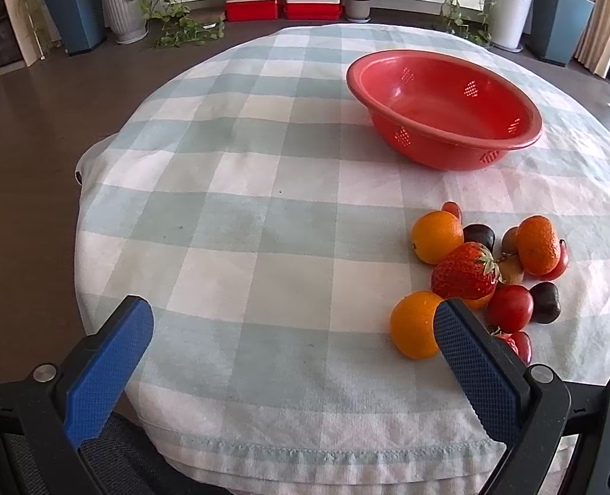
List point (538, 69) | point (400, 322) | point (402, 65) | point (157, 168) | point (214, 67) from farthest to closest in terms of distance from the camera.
point (538, 69)
point (214, 67)
point (402, 65)
point (157, 168)
point (400, 322)

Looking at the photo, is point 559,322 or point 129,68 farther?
point 129,68

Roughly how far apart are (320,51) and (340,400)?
46.3cm

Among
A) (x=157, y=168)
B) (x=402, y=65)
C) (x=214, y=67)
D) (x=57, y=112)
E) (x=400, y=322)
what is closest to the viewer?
(x=400, y=322)

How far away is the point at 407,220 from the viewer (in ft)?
0.848

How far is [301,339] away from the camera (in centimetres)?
20.3

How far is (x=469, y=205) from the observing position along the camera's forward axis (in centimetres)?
26.7

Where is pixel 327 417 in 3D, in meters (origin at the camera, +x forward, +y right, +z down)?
(0.171, 0.013, 0.094)

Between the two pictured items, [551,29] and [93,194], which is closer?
[93,194]

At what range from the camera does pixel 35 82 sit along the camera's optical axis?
1618mm

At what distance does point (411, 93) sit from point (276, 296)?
282 mm

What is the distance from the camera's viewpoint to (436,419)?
167mm

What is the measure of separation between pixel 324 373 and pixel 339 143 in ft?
0.698

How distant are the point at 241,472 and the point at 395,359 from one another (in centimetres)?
11.0

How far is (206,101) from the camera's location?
358 millimetres

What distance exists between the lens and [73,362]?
0.068 m

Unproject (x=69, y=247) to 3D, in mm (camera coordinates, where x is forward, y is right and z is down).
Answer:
(889, -733, 22)

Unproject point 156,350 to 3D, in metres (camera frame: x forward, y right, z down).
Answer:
(0.195, -0.092, 0.067)

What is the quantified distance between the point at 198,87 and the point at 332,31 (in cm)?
27.8

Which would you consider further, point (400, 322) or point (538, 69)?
point (538, 69)

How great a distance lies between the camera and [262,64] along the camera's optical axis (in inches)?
16.42

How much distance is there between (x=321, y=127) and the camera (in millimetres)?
327

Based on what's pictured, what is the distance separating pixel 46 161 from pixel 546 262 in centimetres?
161.4
